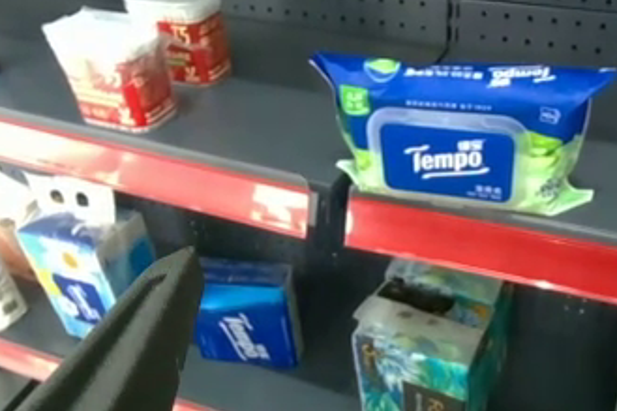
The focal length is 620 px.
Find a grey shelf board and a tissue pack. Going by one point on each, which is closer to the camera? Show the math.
Grey shelf board: at (252, 128), depth: about 54.0 cm
Tissue pack: at (248, 321), depth: about 77.8 cm
Comparison: 54.0 < 77.8
Closer: grey shelf board
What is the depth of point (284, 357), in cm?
81.9
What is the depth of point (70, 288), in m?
0.78
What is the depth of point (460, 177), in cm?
44.0
